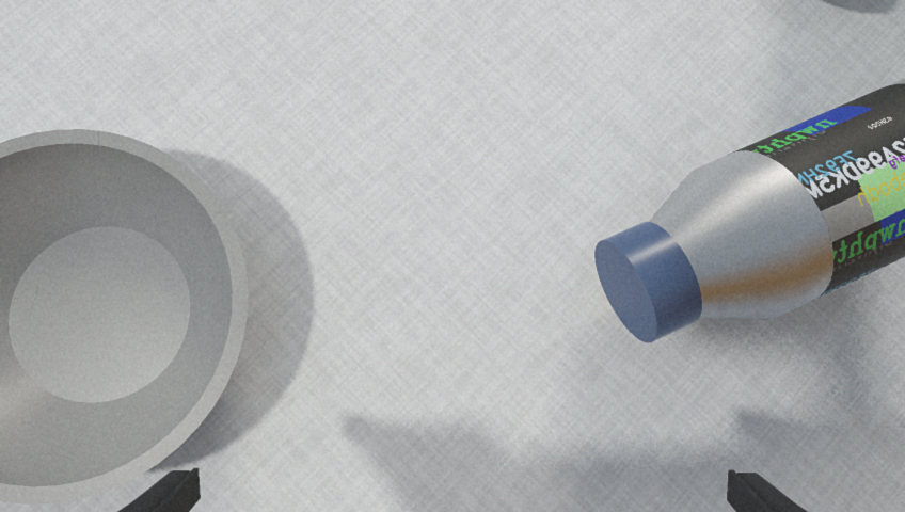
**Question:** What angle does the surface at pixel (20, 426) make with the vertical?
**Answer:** 48 degrees

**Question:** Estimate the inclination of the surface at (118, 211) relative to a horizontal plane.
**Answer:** 39 degrees

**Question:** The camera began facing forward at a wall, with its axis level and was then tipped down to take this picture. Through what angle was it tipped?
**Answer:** 80 degrees

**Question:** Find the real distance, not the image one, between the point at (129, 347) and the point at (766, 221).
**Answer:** 17.1 centimeters

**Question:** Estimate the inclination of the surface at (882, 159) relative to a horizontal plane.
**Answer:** 12 degrees

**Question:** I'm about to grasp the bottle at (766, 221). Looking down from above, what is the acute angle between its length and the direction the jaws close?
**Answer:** 24 degrees

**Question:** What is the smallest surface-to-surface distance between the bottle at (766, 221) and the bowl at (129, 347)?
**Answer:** 9.3 centimeters

